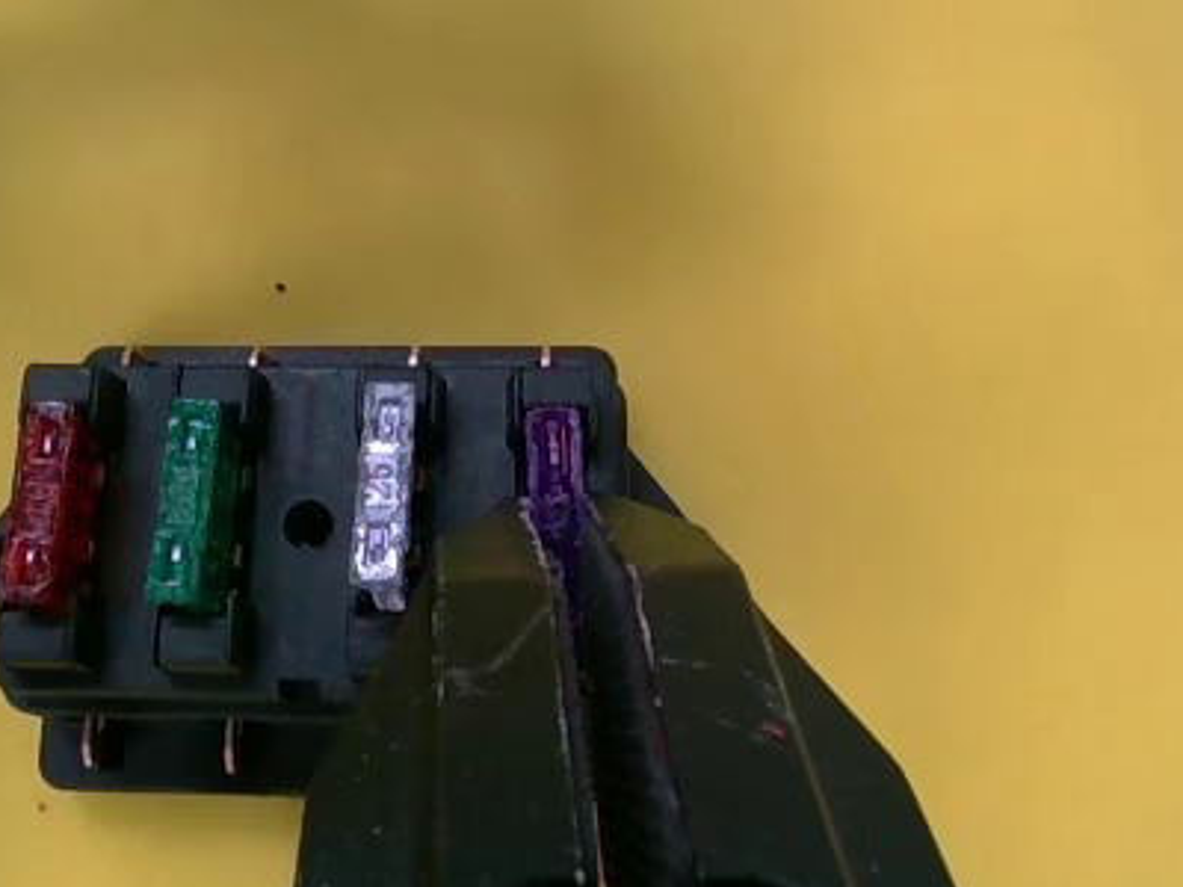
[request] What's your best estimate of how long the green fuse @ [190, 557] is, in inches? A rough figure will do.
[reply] The true length of the green fuse @ [190, 557], not its pixel size, is 1 in.
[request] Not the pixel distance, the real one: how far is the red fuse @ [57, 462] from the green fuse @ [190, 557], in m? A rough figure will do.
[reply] The real-world distance between the red fuse @ [57, 462] and the green fuse @ [190, 557] is approximately 0.02 m.
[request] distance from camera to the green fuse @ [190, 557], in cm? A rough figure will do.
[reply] The camera is separated from the green fuse @ [190, 557] by 12 cm.
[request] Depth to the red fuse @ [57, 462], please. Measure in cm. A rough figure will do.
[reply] The z-distance from the camera to the red fuse @ [57, 462] is 12 cm.
